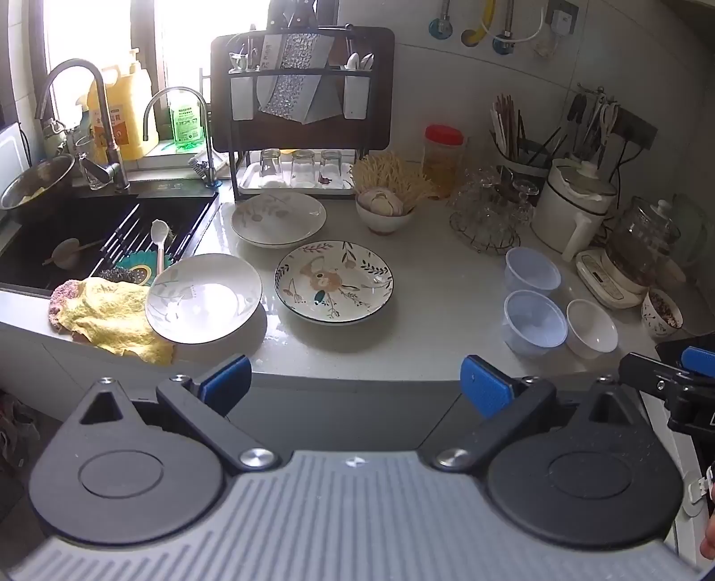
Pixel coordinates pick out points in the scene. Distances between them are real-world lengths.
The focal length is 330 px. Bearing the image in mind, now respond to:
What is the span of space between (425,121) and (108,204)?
880 millimetres

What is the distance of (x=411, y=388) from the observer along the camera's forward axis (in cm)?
45.0

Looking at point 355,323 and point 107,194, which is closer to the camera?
point 355,323

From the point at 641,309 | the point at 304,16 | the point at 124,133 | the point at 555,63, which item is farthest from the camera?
the point at 124,133

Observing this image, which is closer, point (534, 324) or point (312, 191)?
point (534, 324)

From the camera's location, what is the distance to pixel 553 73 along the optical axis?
632mm

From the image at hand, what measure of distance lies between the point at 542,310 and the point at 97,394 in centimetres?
59.0

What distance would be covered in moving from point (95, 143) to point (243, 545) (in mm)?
1029

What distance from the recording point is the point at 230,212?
26.72 inches

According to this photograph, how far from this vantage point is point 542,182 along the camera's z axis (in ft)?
2.432

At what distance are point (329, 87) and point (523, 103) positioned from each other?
1.654ft

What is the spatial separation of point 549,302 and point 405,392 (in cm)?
29.0

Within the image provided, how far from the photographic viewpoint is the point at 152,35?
2.054 ft

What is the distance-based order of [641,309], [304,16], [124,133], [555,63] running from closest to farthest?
[304,16]
[641,309]
[555,63]
[124,133]

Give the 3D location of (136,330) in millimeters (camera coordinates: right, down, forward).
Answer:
(-336, 76, 427)

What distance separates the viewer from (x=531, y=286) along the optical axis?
531 millimetres

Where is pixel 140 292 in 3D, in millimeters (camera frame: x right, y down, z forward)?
(-368, 20, 485)

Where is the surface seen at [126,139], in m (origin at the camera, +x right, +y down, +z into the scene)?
(-0.649, -0.396, 0.717)

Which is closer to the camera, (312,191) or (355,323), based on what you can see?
(355,323)

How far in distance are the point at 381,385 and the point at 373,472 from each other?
15.80 inches

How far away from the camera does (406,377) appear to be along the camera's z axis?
43.9cm

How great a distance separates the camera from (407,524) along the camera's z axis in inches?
1.66

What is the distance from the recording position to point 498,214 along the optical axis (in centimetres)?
60.6
